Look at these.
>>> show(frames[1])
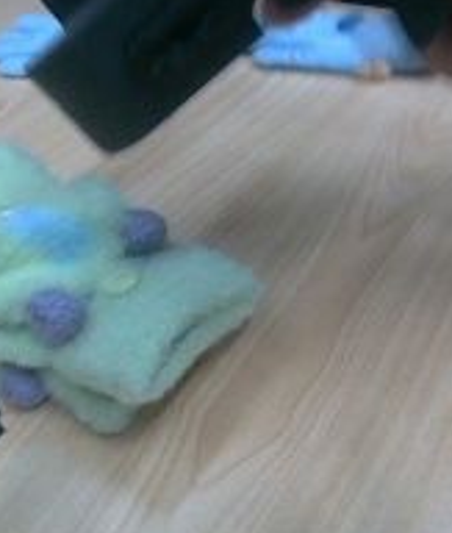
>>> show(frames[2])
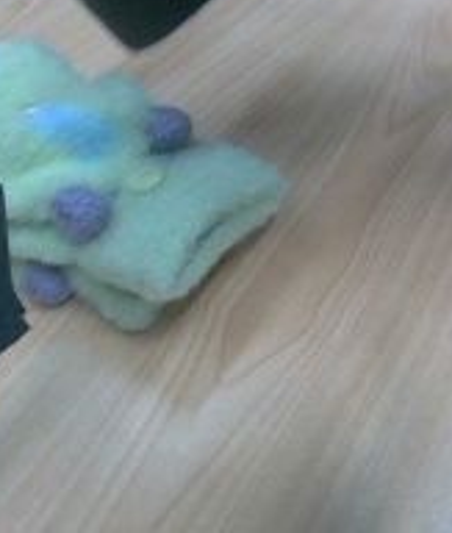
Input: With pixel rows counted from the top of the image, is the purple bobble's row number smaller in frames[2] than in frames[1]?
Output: Yes
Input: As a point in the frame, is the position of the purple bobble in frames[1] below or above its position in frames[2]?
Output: Below
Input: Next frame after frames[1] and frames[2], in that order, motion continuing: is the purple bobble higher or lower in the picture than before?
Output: Higher
